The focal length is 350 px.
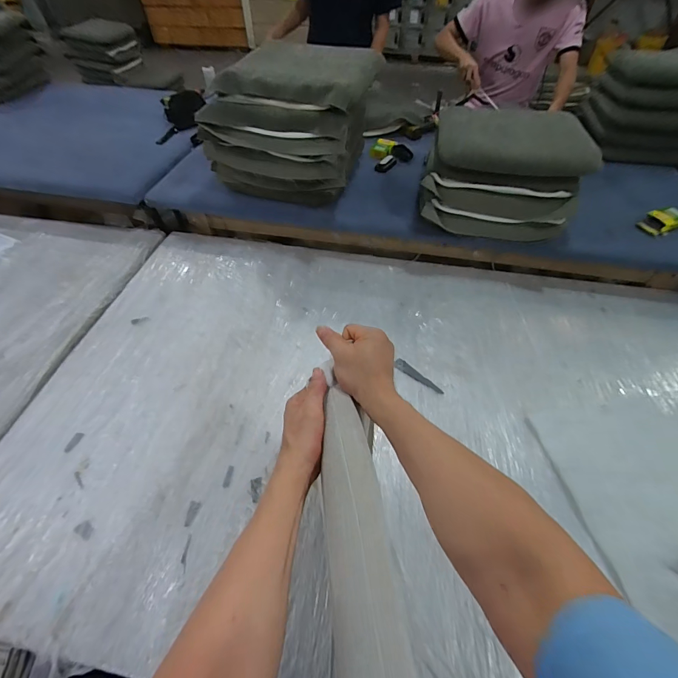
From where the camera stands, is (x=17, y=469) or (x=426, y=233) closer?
(x=17, y=469)

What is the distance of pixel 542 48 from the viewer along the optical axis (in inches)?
62.94

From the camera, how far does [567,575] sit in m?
0.278

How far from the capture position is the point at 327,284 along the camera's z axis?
1.222 meters

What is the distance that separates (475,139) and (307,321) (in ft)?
2.269

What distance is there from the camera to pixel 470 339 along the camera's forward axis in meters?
1.040

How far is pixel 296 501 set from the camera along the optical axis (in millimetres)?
404

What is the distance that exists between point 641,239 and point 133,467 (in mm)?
1633

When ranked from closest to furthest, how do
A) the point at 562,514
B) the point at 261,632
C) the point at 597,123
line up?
the point at 261,632 → the point at 562,514 → the point at 597,123

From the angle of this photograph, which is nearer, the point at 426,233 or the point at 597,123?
the point at 426,233

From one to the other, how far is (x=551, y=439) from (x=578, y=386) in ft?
0.668

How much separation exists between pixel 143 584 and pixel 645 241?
166.8 centimetres

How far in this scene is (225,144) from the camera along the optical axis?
112.3 centimetres

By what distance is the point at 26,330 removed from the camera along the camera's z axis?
1079 millimetres

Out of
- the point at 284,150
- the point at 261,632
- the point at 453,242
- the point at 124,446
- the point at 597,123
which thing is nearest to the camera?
the point at 261,632

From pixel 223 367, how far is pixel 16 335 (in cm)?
64.8

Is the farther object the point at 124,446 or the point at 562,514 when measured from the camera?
the point at 124,446

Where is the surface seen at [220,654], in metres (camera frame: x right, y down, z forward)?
(-0.097, 0.258, 0.290)

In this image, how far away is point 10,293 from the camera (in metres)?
1.155

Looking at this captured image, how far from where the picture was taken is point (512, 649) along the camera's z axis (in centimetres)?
27.7

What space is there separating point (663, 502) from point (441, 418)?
0.478 m

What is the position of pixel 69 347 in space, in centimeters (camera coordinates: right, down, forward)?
(-80.0, 2.6, 105.3)

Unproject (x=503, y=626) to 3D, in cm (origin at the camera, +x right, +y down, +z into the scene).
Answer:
(13.2, 23.2, 28.6)
